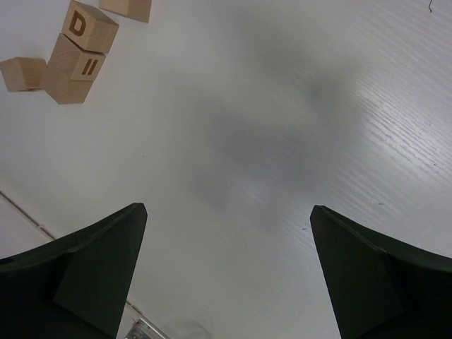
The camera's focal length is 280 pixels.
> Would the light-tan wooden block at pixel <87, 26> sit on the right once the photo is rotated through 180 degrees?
yes
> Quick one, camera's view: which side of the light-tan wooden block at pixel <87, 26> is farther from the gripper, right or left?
left
